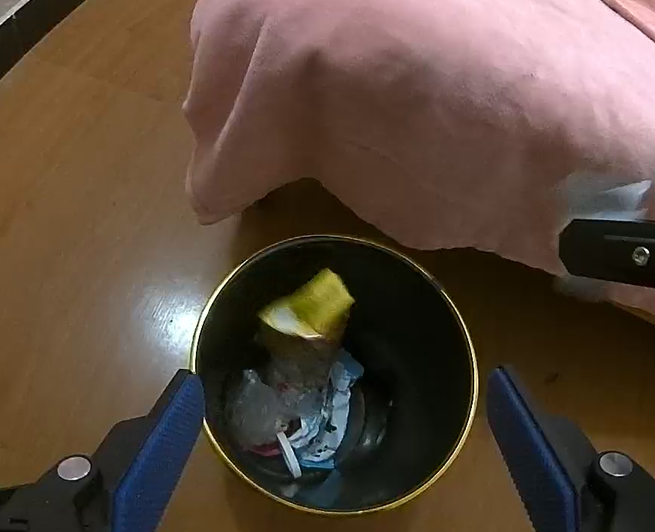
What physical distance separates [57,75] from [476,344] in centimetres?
89.0

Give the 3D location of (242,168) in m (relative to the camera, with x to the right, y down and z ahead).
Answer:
(-0.075, -0.085, 0.398)

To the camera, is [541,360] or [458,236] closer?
[458,236]

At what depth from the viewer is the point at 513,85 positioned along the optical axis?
0.966 ft

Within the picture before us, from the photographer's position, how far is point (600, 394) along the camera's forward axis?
2.248 ft

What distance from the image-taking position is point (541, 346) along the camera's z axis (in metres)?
0.700

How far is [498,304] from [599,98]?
456 mm

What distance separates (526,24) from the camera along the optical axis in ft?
1.096

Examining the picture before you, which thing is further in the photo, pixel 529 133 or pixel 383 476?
pixel 383 476

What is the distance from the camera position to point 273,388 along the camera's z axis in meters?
0.519

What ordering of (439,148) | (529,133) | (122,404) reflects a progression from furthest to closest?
(122,404), (439,148), (529,133)

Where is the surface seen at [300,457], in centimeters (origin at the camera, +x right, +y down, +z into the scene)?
(-3.3, 23.0, 52.5)

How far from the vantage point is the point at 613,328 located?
75.0 centimetres

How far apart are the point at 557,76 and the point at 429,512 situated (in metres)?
0.548

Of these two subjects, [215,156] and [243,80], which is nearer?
[243,80]

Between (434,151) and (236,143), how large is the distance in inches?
6.28

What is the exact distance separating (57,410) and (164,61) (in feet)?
2.121

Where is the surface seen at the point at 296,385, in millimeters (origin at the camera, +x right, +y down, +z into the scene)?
(-36, 137, 524)

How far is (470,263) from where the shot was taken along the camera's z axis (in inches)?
29.03

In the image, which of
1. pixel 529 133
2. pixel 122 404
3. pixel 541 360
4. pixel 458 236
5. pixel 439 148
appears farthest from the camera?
pixel 541 360

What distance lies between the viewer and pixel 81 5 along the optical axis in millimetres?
824

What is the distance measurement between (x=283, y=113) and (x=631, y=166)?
0.287m

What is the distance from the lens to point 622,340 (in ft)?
2.440
